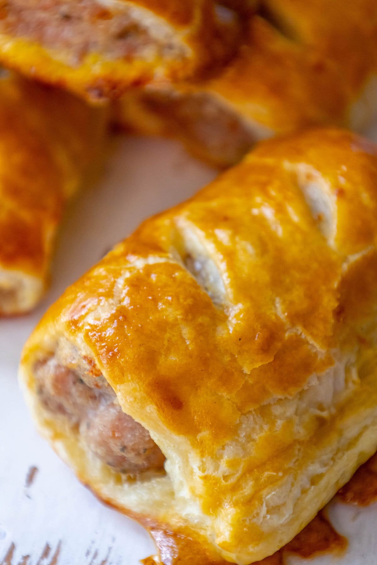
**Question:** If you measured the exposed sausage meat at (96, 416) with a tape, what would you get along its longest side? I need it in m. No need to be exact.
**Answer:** 0.03 metres.

